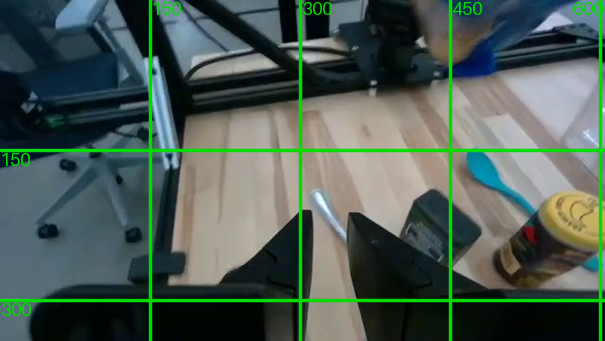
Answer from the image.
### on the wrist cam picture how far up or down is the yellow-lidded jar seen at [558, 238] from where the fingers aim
down 7.7 cm

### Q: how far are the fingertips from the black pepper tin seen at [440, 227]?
19.6 cm

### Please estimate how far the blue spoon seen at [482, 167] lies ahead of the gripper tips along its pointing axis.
27.6 cm

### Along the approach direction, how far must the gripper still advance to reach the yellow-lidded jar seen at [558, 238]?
11.0 cm

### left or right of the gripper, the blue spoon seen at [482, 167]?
right

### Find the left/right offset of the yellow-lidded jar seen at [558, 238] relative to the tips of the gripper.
right 18.9 cm

